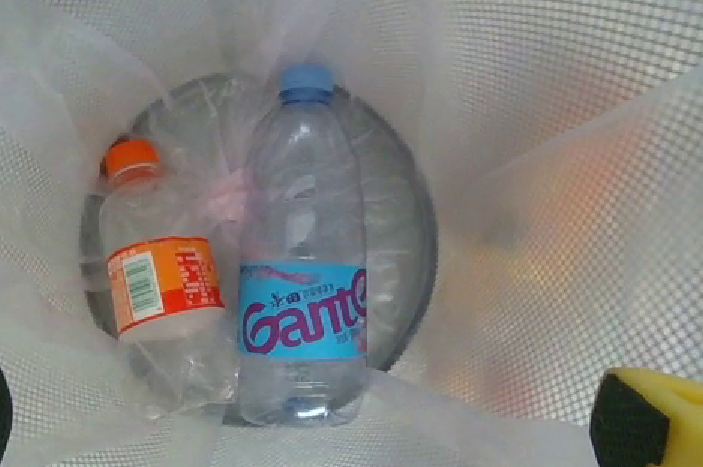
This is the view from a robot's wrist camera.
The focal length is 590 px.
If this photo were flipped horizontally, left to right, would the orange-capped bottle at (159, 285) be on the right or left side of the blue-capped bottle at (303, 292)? Right.
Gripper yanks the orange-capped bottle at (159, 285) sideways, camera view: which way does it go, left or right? Right.
